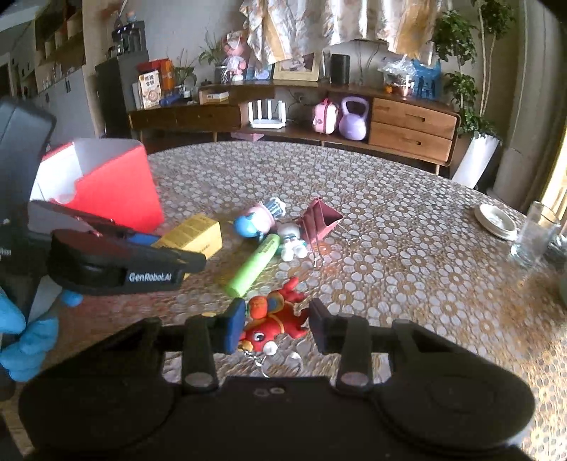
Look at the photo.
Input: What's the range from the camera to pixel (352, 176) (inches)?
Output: 16.0 inches.
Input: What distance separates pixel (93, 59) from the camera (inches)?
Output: 67.8 inches.
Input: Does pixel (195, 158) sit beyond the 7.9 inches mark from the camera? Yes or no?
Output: Yes.
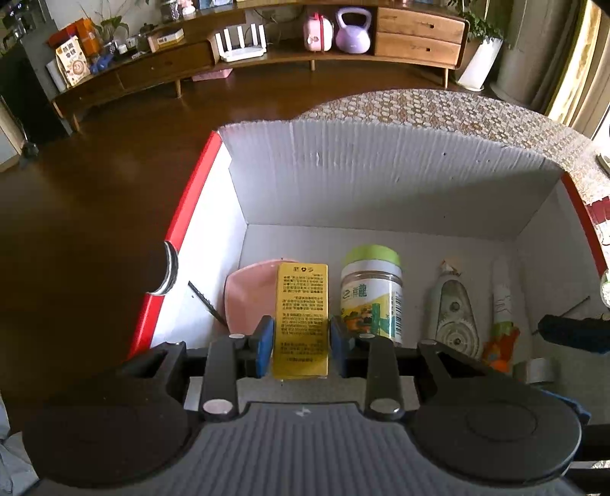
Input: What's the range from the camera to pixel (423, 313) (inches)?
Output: 8.3 inches.
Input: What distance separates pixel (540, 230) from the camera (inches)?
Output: 7.4 inches.
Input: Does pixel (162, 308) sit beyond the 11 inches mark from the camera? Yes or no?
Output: No.
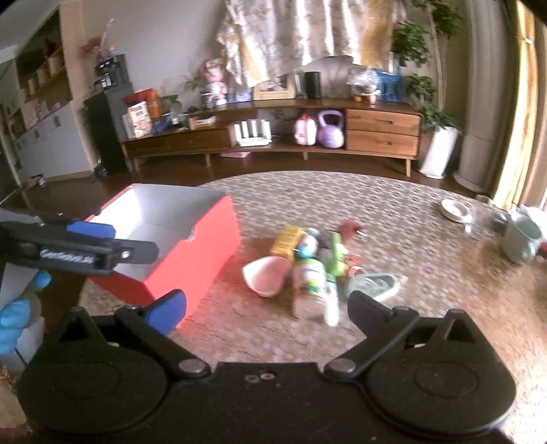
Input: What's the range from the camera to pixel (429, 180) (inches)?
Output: 60.1 inches.
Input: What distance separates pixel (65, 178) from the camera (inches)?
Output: 103.8 inches.
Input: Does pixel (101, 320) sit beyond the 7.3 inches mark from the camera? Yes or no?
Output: No.
